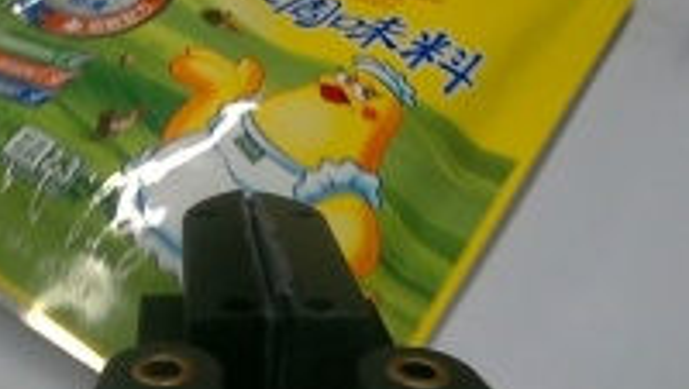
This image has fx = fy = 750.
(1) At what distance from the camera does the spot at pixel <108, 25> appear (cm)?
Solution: 18.1 centimetres.
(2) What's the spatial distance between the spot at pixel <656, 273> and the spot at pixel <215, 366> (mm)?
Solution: 153 millimetres.
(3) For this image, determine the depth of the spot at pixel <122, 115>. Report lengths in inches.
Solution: 6.4 inches.
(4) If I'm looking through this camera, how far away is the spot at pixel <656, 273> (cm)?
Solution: 19.8 centimetres.
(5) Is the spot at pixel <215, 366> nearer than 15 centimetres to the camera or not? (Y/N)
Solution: Y.
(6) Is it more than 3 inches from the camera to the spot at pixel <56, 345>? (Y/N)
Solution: Y.
